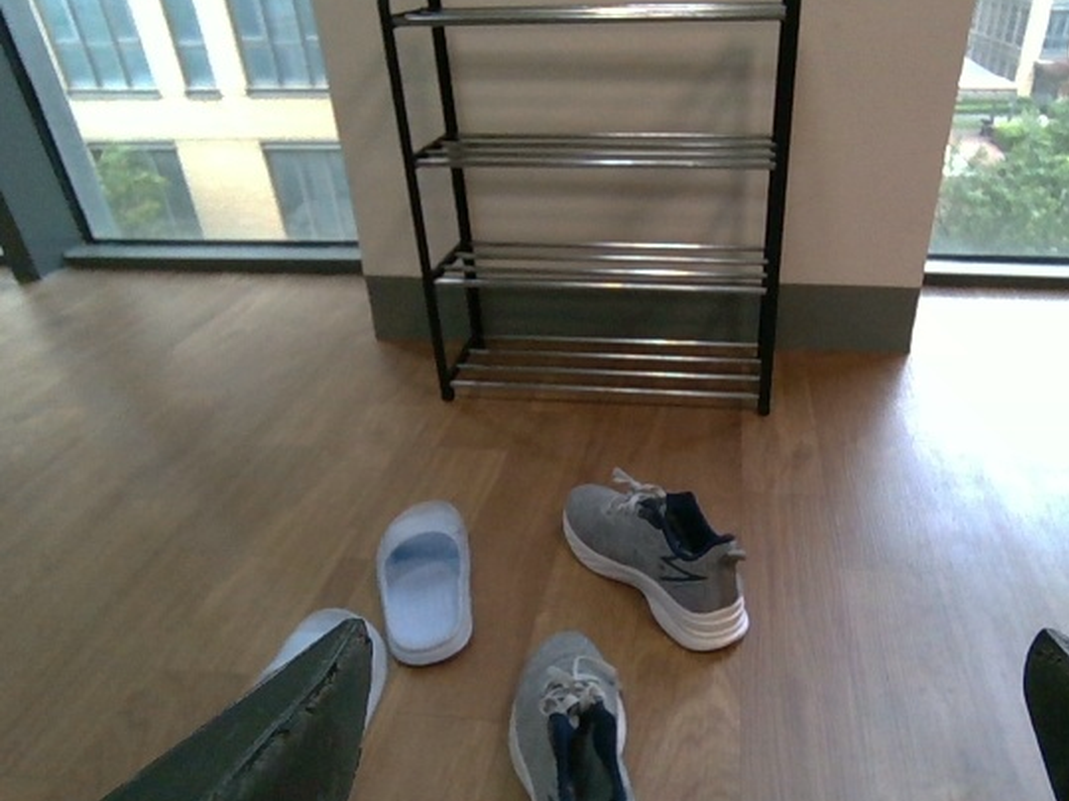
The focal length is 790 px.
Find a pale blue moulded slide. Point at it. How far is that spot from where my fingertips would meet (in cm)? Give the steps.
Where the fingertips would meet: pixel (696, 648), depth ≈ 10.0 cm
Pale blue moulded slide: pixel (425, 560), depth ≈ 85.3 cm
Ahead = object depth − fingertip depth = 85.3 − 10.0 = 75.3 cm
Right of the fingertips ≈ -23.4 cm
Down from the fingertips ≈ 7.3 cm
Straight-line distance = √(ahead² + right² + down²) = √(75.3² + (-23.4)² + 7.3²) = 79.2 cm
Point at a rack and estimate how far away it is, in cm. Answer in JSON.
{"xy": [699, 371], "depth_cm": 130.0}
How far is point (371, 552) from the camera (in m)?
0.926
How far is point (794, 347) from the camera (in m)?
1.365
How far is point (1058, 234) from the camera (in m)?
1.598
